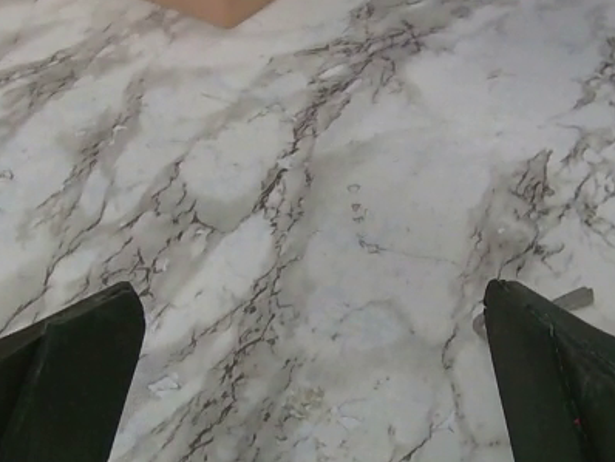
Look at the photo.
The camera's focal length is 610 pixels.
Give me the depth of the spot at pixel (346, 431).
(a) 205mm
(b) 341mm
a
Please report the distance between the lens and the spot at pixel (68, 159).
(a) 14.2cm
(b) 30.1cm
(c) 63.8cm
b
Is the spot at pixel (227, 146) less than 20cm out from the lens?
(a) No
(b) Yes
a
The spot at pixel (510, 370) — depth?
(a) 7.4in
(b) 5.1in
b
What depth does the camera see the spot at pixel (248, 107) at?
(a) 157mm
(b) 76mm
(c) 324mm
c
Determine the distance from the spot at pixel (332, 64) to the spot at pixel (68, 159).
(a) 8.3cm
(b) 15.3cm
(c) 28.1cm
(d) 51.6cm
b
